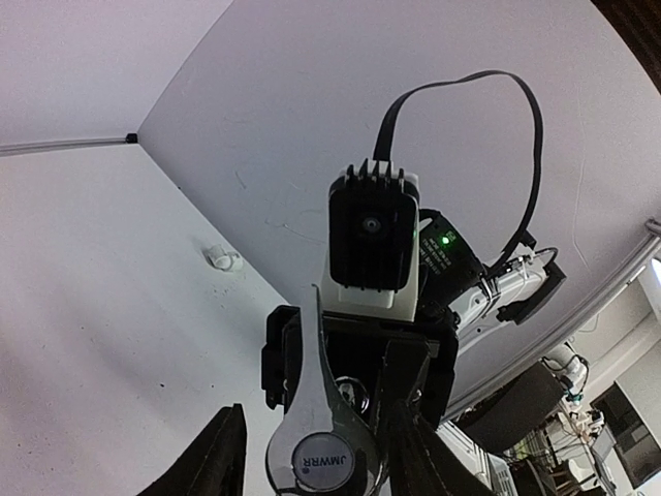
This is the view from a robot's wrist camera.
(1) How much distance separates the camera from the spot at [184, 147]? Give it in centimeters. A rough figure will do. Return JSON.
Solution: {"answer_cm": 77}
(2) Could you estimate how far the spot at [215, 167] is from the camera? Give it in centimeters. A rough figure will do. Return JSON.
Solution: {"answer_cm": 76}
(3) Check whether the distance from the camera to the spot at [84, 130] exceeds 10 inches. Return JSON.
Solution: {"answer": true}
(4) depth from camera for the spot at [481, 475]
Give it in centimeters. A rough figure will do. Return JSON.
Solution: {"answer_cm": 73}
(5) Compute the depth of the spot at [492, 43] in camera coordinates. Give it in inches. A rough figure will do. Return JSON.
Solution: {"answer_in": 22}
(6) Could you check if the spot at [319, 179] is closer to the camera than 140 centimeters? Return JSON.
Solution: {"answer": true}
